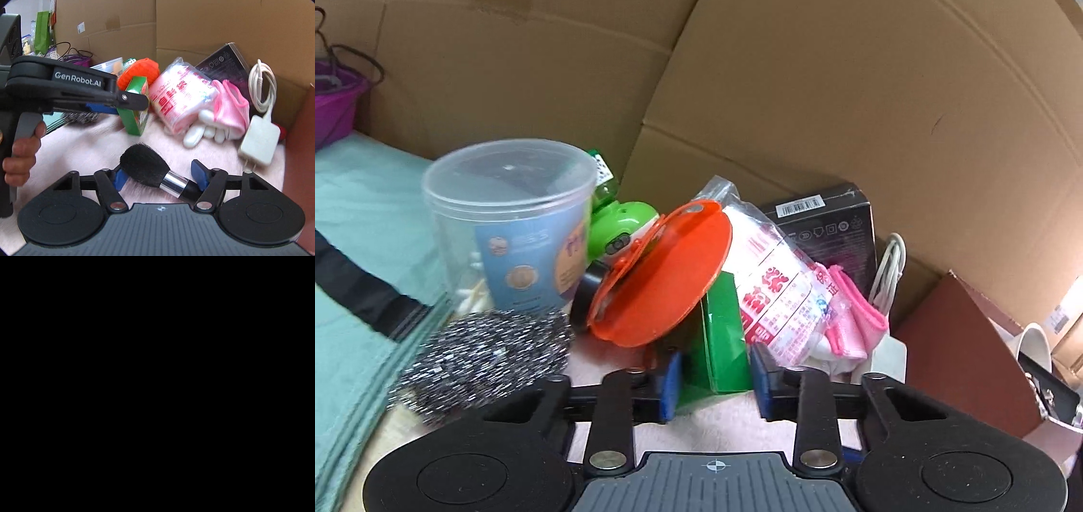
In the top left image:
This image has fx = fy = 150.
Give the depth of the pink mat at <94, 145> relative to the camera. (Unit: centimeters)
Close to 19.3cm.
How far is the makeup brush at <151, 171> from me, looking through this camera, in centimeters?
Its depth is about 11.5cm.
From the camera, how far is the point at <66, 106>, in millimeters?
150mm or so.
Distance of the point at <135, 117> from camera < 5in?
No
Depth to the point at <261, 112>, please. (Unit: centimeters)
I'd estimate 17.1cm.
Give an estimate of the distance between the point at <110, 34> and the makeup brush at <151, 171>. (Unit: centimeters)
Looks like 42.7cm.
